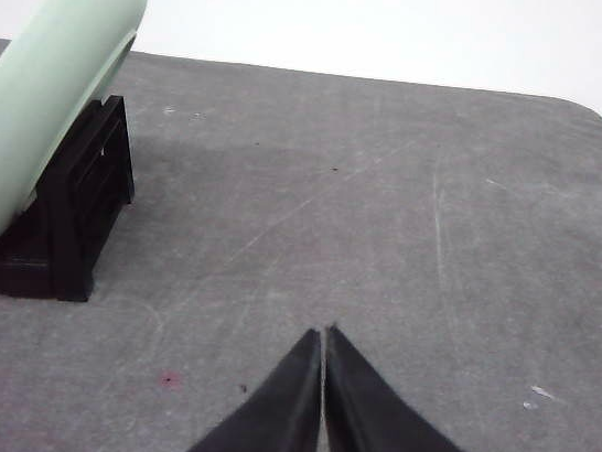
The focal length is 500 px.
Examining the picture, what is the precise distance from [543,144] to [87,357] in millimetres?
504

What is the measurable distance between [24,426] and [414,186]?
33.2 centimetres

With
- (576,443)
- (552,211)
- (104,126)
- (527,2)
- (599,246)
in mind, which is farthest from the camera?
(527,2)

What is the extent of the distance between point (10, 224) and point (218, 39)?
0.48m

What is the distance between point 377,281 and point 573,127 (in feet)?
1.44

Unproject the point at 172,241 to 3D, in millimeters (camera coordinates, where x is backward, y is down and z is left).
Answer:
(-340, 11, 86)

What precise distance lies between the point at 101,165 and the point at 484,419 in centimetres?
25.6

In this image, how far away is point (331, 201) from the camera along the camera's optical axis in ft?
1.33

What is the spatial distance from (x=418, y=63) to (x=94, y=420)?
59.0 cm

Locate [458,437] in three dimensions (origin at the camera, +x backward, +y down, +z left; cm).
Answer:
(-23.3, 10.0, -7.4)

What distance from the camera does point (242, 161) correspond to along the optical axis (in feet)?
1.46

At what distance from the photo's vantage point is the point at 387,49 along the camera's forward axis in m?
0.66

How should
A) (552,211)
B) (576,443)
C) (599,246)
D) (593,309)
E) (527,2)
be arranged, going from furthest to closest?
1. (527,2)
2. (552,211)
3. (599,246)
4. (593,309)
5. (576,443)

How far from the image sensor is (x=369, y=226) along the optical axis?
379 millimetres

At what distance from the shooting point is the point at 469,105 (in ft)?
2.09

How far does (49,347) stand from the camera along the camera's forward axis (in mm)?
258

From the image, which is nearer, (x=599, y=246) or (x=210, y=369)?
(x=210, y=369)

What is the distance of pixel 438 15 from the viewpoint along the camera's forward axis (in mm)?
631

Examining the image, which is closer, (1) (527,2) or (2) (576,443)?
(2) (576,443)

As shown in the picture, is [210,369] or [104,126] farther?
[104,126]

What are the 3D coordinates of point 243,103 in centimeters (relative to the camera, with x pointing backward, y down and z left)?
(-56.5, -13.9, 6.5)

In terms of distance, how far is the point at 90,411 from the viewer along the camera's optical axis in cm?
23.0

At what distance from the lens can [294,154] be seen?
46.9cm
